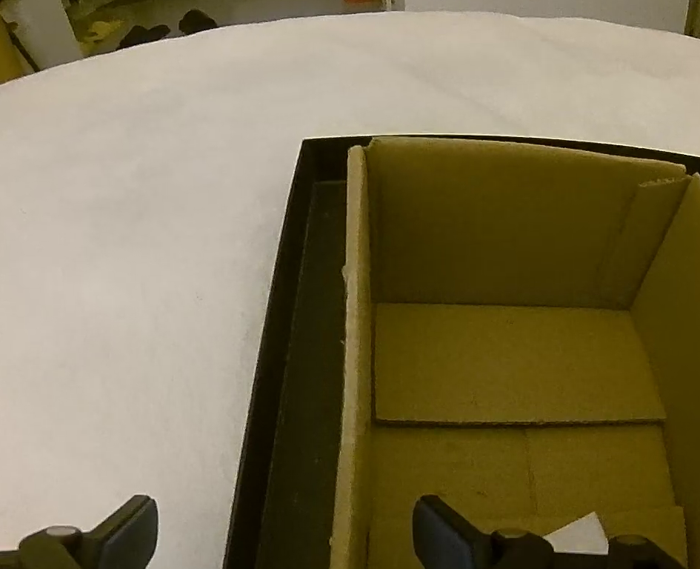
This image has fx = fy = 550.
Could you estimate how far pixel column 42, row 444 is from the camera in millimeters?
237
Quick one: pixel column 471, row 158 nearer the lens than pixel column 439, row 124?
yes
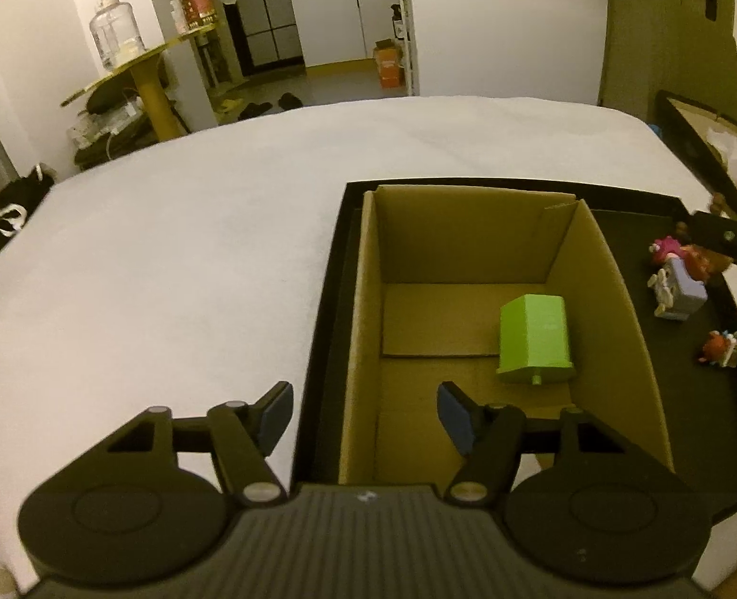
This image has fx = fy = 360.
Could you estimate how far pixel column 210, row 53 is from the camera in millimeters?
2199
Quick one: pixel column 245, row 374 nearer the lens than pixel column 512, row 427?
no
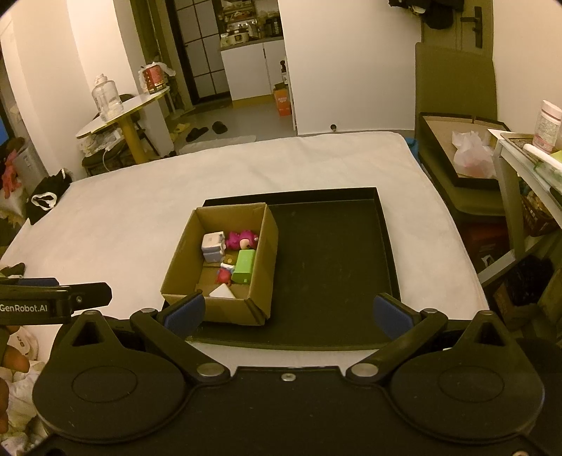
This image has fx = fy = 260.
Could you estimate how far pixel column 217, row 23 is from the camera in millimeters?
2223
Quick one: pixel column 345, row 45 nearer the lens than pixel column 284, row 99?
yes
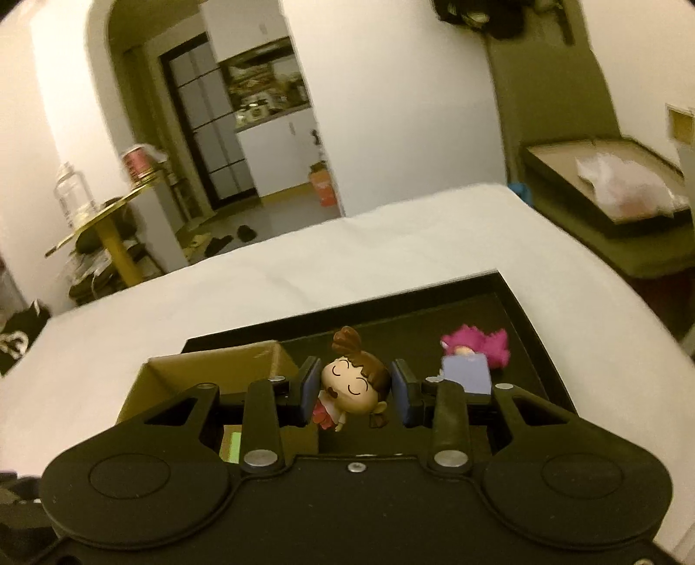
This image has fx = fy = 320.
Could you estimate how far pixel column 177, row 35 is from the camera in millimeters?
2000
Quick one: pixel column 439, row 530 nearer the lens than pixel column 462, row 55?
yes
